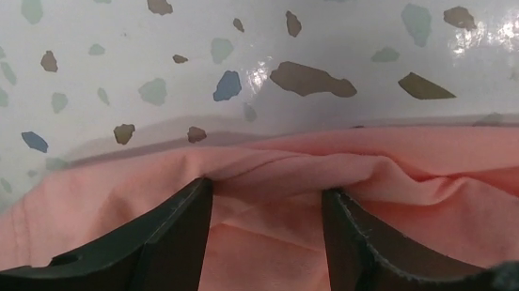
State the lateral offset of the fabric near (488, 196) with respect to the gripper tips.
[1] right: 7.7 cm
[2] left: 7.7 cm
Answer: [1]
